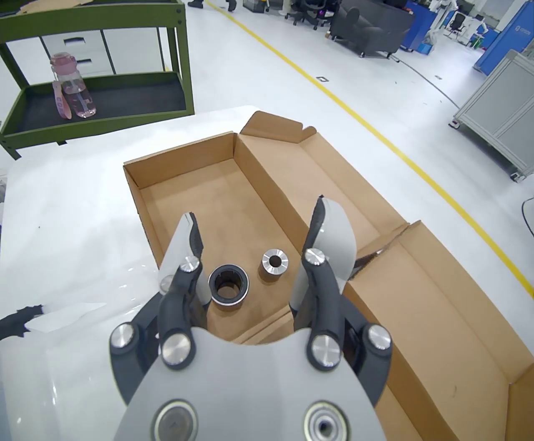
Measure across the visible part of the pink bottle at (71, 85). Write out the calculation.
True span: about 7.6 cm
Edges: (62, 89), (83, 80)
Span in pixels = sqrt((83 - 62)^2 + (89 - 80)^2) = 23 px
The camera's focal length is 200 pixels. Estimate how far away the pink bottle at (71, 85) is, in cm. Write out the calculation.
Distance from the camera = focal length * true span / span in pixels = 200 * 7.6 / 23 = 66.1 cm
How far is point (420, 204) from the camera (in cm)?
134.9
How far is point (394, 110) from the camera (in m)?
2.079
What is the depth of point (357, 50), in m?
2.973
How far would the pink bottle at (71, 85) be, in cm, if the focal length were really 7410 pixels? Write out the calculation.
Distance from the camera = focal length * true span / span in pixels = 7410 * 7.6 / 23 = 2448.5 cm
